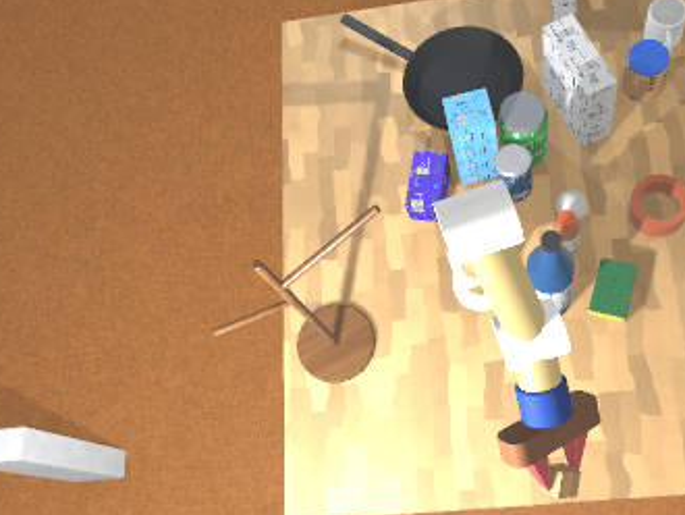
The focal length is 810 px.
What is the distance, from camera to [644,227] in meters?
1.415

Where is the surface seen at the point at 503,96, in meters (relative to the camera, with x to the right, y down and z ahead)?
(0.321, -0.322, 1.596)

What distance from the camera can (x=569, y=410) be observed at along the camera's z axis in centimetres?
107.3

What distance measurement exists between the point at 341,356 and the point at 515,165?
46.6cm

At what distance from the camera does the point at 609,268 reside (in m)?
1.400

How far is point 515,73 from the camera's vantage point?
5.194ft

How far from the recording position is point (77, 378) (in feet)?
8.580

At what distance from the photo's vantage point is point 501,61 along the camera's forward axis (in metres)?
1.621

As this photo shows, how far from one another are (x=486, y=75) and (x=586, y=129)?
0.259m

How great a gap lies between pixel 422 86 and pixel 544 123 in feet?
1.051

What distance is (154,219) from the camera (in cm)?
274.9

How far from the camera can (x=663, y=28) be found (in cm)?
149.1

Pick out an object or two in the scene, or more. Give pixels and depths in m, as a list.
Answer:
- jar (646, 69): 1.435 m
- can (515, 171): 1.409 m

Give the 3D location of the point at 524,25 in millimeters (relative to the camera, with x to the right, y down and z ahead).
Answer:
(374, -477, 1644)

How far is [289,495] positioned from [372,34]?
910mm
